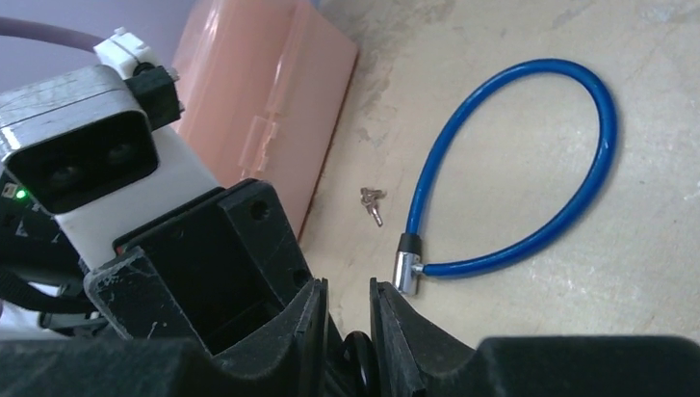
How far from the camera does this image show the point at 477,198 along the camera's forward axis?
39.3 centimetres

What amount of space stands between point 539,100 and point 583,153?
0.069 metres

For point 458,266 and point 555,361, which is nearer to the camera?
point 555,361

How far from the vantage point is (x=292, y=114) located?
1.862 ft

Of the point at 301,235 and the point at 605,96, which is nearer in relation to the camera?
the point at 605,96

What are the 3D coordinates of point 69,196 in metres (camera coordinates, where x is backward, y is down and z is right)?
(-0.147, -0.001, -0.098)

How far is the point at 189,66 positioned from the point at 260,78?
9.0 centimetres

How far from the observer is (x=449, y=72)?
1.547 feet

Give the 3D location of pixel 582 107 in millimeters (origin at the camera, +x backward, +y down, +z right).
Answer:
(-335, -74, 189)

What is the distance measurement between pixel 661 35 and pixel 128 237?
37.0cm

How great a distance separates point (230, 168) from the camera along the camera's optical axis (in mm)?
533

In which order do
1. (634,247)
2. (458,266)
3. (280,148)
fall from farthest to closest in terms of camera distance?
(280,148) → (458,266) → (634,247)

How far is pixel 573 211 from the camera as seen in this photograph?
0.309 m

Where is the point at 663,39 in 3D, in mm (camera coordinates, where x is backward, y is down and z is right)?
(-300, -116, 230)

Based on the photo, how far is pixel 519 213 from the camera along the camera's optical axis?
13.95 inches

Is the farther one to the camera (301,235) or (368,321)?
(301,235)

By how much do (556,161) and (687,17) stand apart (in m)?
0.131

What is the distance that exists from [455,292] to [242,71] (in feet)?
1.211

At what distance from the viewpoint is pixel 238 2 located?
518 mm

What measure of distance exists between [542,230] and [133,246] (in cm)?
28.6

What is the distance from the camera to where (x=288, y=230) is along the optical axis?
0.566 feet

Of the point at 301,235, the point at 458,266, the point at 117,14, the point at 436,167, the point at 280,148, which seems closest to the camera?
the point at 458,266

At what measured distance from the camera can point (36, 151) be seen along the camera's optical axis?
0.125m
